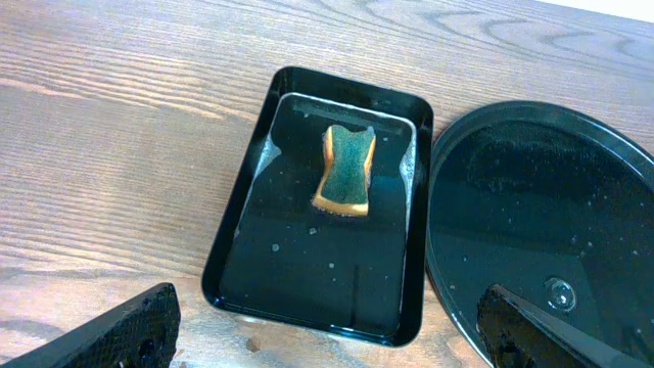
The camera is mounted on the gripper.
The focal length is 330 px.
[request] Along the gripper's pointing direction, how far is the fingertip plane from the small rectangular black tray seen at (x=308, y=267), in centimetres?
[reply] 18.1 centimeters
[request] Sideways move to line up with the small rectangular black tray seen at (x=308, y=267), please. Give it in centimetres.
[reply] Left by 2.0 centimeters
